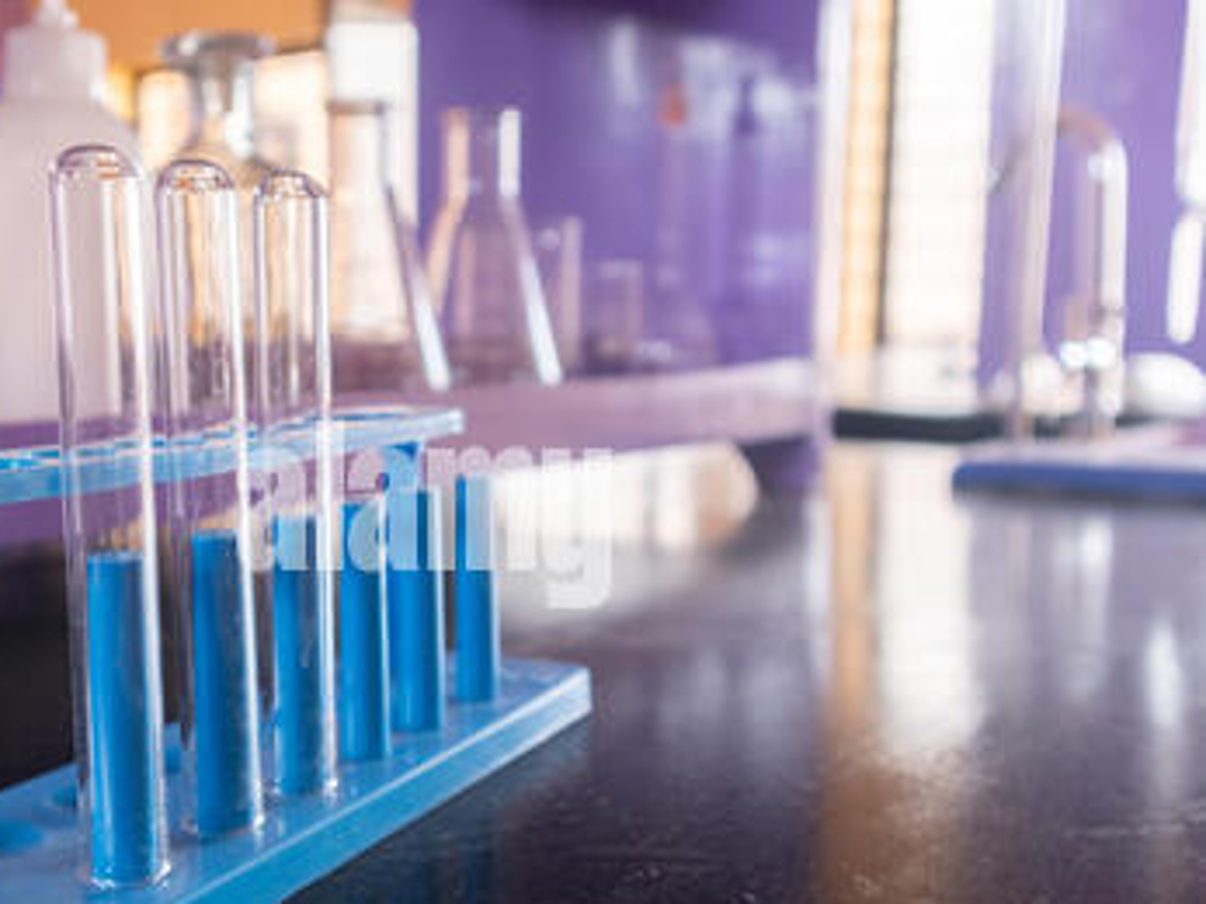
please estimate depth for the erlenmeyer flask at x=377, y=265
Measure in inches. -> I'd estimate 36.8 in.
